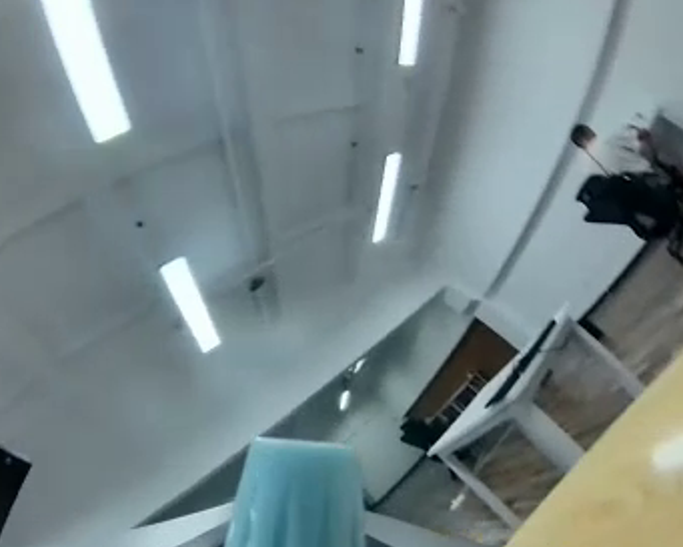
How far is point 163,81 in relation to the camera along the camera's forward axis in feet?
8.030

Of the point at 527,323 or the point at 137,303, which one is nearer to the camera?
the point at 137,303

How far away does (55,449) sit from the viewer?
277.0 cm

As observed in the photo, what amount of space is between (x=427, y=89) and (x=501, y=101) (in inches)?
43.57

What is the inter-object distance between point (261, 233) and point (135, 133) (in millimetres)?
2078

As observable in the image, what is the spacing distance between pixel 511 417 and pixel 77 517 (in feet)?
17.961

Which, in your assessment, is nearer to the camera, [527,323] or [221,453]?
[221,453]

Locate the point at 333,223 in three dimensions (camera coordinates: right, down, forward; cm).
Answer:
(-12.5, -83.1, 511.3)

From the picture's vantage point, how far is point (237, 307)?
14.995 ft

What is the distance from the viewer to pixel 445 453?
1443 mm

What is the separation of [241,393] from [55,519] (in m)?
3.696

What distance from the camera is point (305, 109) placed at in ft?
12.173

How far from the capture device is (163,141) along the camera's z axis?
108.36 inches

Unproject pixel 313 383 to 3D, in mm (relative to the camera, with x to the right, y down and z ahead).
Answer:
(-432, 1789, 4711)

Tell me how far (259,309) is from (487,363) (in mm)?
4890

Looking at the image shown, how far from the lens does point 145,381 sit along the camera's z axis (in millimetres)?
3759

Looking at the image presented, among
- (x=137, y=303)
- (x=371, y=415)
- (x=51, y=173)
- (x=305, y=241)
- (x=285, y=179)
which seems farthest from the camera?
(x=371, y=415)

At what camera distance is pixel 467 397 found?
608.3 cm

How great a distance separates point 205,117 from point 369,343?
4.268 metres

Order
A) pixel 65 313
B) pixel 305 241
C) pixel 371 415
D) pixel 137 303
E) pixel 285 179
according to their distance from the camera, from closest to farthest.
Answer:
1. pixel 65 313
2. pixel 137 303
3. pixel 285 179
4. pixel 305 241
5. pixel 371 415

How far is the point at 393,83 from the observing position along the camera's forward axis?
4162 millimetres

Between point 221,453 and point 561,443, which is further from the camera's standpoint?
point 221,453

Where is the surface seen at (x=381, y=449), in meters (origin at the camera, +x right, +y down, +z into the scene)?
(0.972, 3.729, 5.859)
